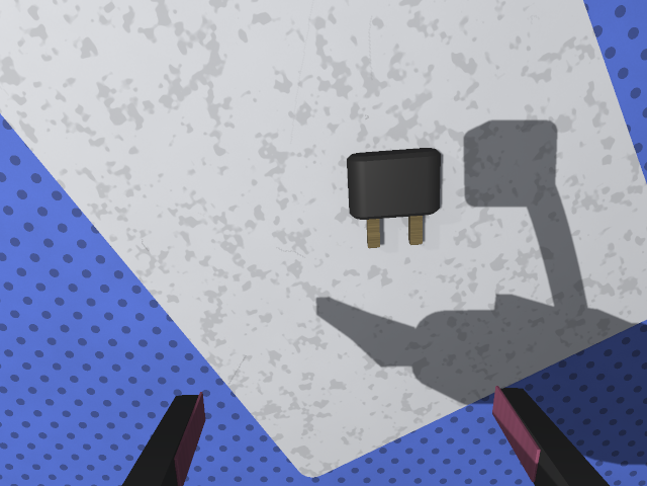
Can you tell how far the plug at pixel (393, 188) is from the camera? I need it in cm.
21.0
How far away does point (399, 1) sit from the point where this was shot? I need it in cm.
19.7
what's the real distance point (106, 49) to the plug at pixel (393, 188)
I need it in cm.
14.9
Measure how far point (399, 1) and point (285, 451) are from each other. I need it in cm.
26.8
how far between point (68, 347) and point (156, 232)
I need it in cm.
9.5
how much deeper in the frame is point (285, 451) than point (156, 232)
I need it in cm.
5.3
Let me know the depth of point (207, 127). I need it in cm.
21.4
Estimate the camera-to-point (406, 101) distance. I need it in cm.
21.2
